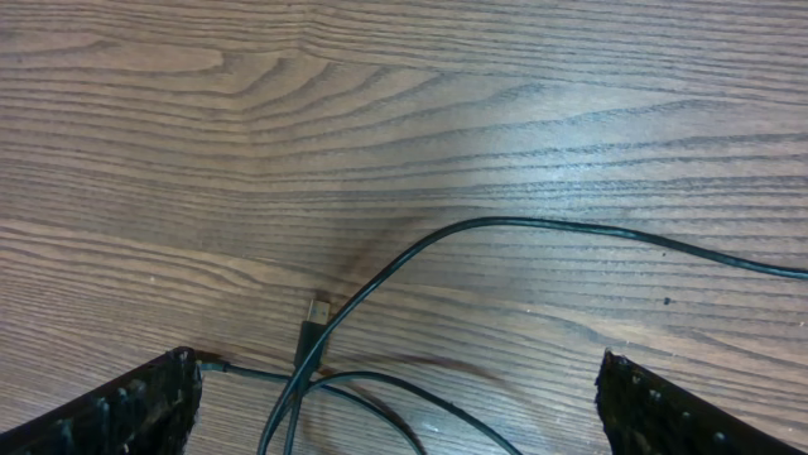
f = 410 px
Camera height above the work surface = 23.2 centimeters
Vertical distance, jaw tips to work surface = 14.1 centimeters
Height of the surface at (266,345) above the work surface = 0.0 centimeters
